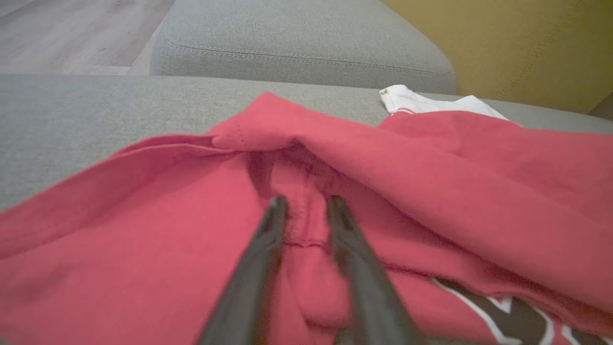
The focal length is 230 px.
Find the depth of pixel x=144, y=37.
Answer:
It's 104.1 cm away.
Distance from pixel x=144, y=37 to pixel x=480, y=55?
Answer:
Just about 130.7 cm.
In this picture, how far from the camera is pixel x=244, y=144?
Answer:
The camera is 10.9 cm from pixel x=244, y=144.
How far does pixel x=324, y=189 sit from pixel x=516, y=210?
Answer:
I'd say 8.0 cm.
Tell me the distance from the camera to pixel x=480, y=55.
Answer:
I'd say 44.5 cm.
